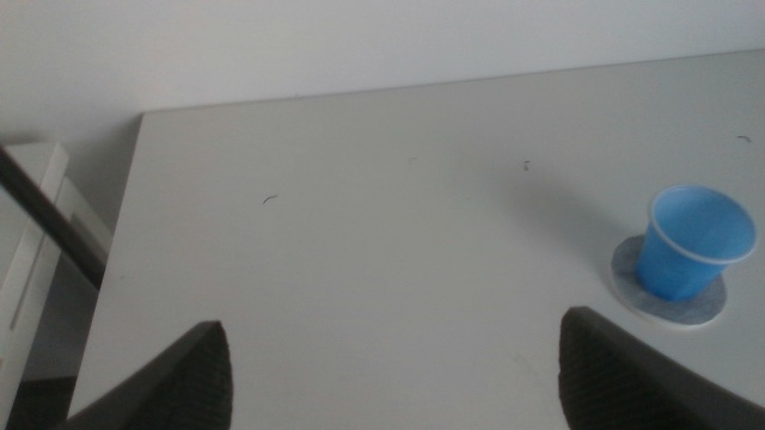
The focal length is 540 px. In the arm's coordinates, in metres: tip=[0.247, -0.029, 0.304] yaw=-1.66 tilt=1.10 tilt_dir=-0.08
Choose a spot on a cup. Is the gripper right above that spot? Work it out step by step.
Cup: at (693, 240)
Where the gripper would land: below the picture
Gap right in the picture ~ 0.222 m
Gap up in the picture ~ 0.189 m
Picture right, in the arm's axes = (cos(yaw), sin(yaw)) = (cos(-1.66), sin(-1.66)) = (-0.089, -0.996)
Picture up, in the arm's axes = (-sin(yaw), cos(yaw)) = (0.996, -0.089)
Move = gap right * picture right + gap up * picture up = 0.222 * (-0.089, -0.996) + 0.189 * (0.996, -0.089) = (0.168, -0.238) m
Target = tip + move = (0.247, -0.029) + (0.168, -0.238) = (0.415, -0.267) m
Length of the move = sqrt(0.168**2 + (-0.238)**2) = 0.291 m
Lined up (within 0.02 m)? 0.291 >= 0.02, so no
